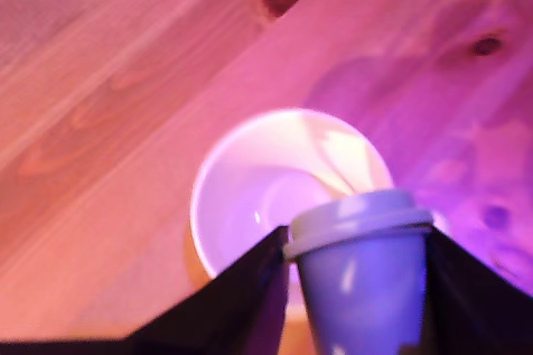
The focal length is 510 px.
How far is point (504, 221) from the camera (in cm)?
27.8
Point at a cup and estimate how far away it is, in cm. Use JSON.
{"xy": [357, 250], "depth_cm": 9.8}
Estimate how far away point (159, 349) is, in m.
0.065
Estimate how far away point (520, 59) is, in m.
0.313
